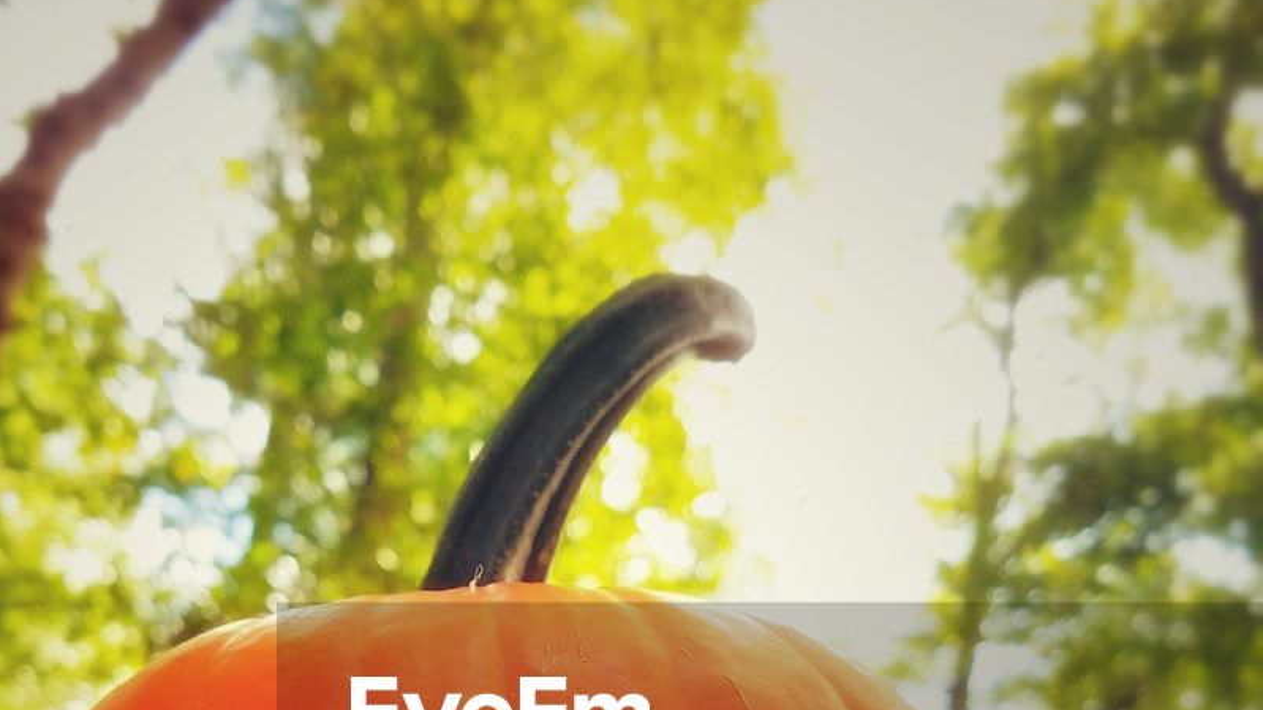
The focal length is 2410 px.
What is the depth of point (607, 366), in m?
0.377
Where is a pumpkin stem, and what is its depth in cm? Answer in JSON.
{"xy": [576, 422], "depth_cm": 37.3}
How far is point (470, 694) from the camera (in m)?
0.330
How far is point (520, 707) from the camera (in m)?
0.326
